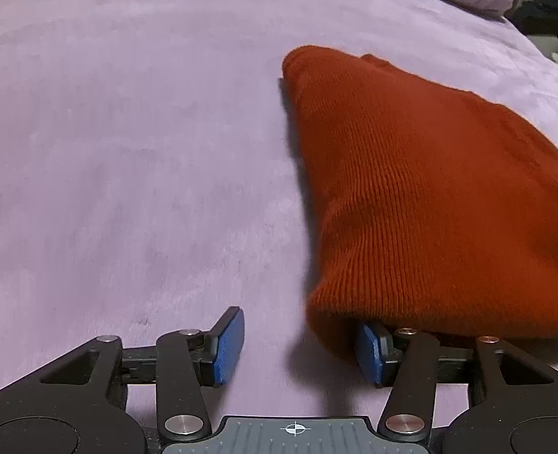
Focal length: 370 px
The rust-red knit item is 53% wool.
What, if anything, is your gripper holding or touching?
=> A fold of rust-red knit fabric is at my right finger, but I can't tell if it's touching, and nothing is gripped between my fingers.
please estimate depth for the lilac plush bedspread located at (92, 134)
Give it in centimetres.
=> 23.9cm
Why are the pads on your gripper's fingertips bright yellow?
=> They aren't yellow; they're blue.
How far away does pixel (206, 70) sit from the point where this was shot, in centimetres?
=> 30.9cm
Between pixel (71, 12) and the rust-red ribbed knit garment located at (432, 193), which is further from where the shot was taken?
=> pixel (71, 12)
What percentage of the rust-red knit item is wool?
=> 53%
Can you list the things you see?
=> Rust-red knit fabric, a pale lilac cloth surface, and my black gripper with blue fingertips.
